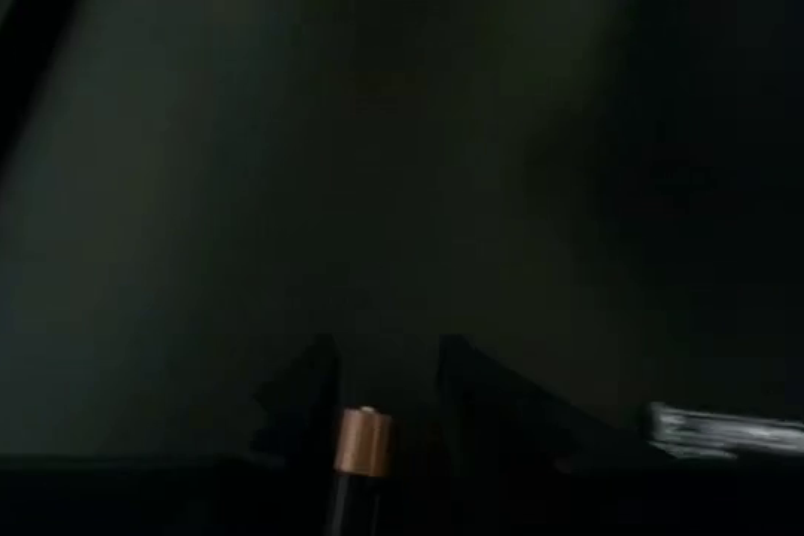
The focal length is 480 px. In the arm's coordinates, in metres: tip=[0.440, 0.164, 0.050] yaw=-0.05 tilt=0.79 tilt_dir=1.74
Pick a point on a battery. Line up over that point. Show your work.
Battery: pixel (362, 444)
Spot straight below the gripper: (396, 386)
Error right in the picture ≈ -0.009 m
Error up in the picture ≈ -0.016 m
Picture right, in the arm's axes = (cos(yaw), sin(yaw)) = (cos(-0.05), sin(-0.05)) = (0.999, -0.050)
Picture up, in the arm's axes = (-sin(yaw), cos(yaw)) = (0.050, 0.999)
Move = error right × picture right + error up × picture up = -0.009 × (0.999, -0.050) + (-0.016) × (0.050, 0.999) = (-0.010, -0.016) m
Goal = tip + move = (0.440, 0.164) + (-0.010, -0.016) = (0.430, 0.148) m
Length of the move = √((-0.010)² + (-0.016)²) = 0.019 m
Already lined up (within 0.02 m)? 0.019 < 0.02, so yes
